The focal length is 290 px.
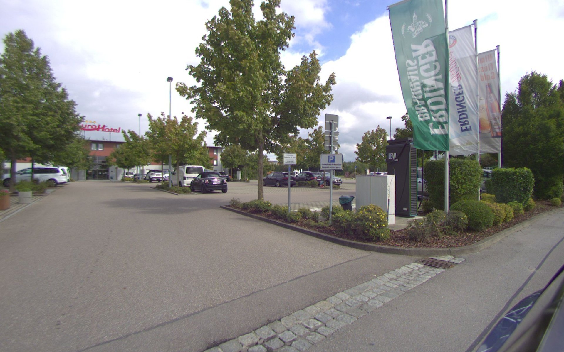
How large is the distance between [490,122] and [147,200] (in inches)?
614

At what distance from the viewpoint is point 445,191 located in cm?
958

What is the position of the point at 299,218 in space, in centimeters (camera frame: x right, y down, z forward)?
(57, 121, 791)

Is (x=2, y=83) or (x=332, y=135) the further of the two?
(x=332, y=135)

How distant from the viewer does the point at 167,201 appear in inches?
522

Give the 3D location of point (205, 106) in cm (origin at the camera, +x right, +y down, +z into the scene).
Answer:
(-249, -219, 999)

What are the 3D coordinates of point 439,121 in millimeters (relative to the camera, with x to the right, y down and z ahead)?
(4542, -1401, 8216)

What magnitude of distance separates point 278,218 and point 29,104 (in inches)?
615

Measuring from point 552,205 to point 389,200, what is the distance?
9878 millimetres

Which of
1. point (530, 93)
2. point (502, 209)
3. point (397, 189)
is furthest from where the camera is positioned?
point (530, 93)

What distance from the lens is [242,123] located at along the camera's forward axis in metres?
8.62

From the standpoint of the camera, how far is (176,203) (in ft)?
41.7

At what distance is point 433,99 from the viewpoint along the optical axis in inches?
325

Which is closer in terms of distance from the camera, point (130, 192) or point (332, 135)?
point (130, 192)

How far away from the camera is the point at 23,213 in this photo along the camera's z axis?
9537mm

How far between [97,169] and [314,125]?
68.1m

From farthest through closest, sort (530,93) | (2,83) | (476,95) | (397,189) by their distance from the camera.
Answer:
(2,83) → (530,93) → (476,95) → (397,189)

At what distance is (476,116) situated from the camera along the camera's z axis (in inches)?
399

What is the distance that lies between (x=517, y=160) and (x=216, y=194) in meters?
15.7

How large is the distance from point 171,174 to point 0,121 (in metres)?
9.73

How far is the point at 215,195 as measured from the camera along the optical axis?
16869 mm

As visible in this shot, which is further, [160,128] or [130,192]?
[160,128]

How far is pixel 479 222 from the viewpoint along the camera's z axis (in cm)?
688
